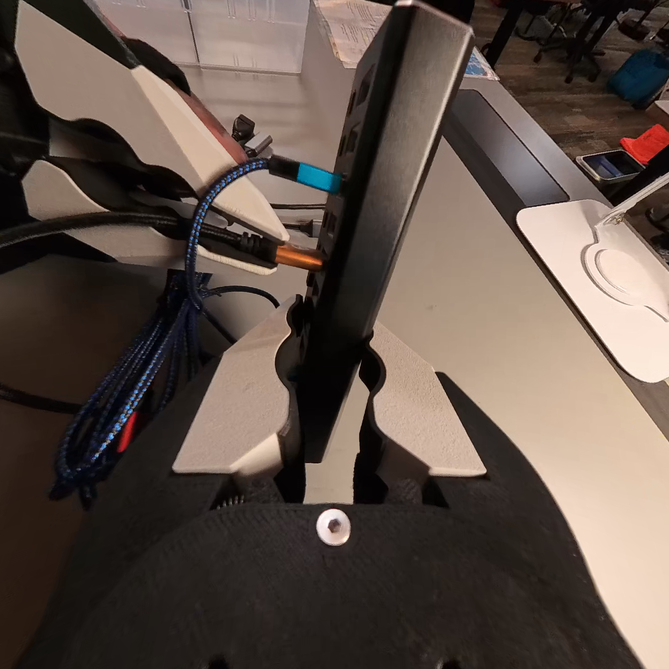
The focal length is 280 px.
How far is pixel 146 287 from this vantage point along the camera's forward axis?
0.227 m

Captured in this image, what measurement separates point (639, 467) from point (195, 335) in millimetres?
349

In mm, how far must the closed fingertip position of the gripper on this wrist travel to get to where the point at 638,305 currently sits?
365

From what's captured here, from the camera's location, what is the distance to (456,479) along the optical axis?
6.3cm

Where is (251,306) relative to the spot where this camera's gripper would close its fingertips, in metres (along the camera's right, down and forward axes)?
(-0.068, -0.010, 0.082)

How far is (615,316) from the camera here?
296mm

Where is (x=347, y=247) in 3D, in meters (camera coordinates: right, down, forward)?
(0.004, -0.029, 0.092)

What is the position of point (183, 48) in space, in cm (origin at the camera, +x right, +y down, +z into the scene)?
(-18.6, -35.1, 34.5)

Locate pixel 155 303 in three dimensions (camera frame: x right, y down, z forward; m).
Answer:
(-0.143, -0.025, 0.223)

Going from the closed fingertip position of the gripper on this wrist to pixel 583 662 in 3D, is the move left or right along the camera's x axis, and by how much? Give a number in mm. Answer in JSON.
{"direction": "right", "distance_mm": 35}

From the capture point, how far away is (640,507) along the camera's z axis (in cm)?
21.9

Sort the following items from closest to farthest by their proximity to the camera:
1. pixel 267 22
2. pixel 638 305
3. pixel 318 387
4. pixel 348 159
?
pixel 348 159 → pixel 318 387 → pixel 638 305 → pixel 267 22

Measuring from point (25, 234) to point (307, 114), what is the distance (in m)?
0.366

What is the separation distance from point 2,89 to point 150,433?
0.135m

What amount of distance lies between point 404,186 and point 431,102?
0.068 feet

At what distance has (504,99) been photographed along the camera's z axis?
465 millimetres

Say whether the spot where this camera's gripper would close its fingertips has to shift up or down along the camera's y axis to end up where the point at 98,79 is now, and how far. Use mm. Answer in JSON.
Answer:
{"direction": "up", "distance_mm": 66}

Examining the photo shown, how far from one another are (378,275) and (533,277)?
0.292m

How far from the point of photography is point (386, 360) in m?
0.099

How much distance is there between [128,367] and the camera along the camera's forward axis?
10.3 cm

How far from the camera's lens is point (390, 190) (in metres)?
0.085

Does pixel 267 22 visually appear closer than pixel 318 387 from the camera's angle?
No

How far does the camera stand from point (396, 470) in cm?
7.0

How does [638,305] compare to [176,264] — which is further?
[638,305]

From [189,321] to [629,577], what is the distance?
330 millimetres

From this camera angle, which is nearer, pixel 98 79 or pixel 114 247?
pixel 98 79

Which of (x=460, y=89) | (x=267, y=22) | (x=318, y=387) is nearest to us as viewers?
(x=318, y=387)
